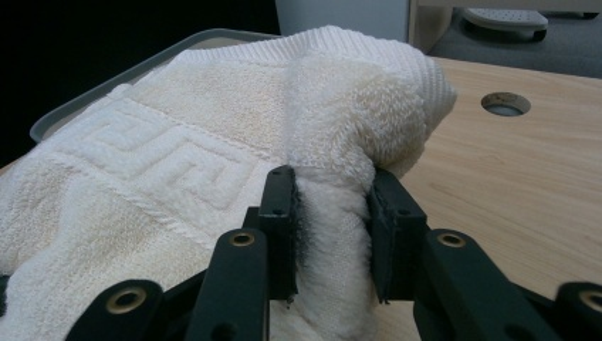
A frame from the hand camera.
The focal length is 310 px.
Now find how far pixel column 570, row 68 is from pixel column 513, row 316. Give it in millimeters.
about 1721 mm

Which is the more faraway one, pixel column 271, row 205 or pixel column 513, row 316?
pixel column 271, row 205

Which of these two is further from the camera: pixel column 135, row 34, pixel column 570, row 68?
pixel column 570, row 68

the depth at pixel column 385, row 202? Give it in millimeters.
about 78 mm

